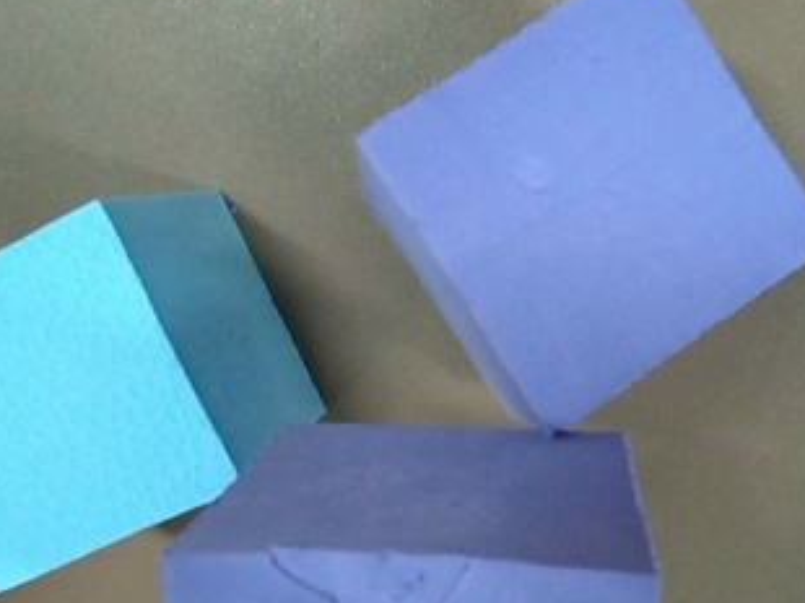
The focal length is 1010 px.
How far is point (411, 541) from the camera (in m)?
0.122
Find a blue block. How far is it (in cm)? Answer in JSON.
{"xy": [84, 385], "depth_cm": 18.9}
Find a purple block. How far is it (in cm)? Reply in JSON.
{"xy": [585, 196], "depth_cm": 17.0}
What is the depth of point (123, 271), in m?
0.185
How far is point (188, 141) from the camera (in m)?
0.240
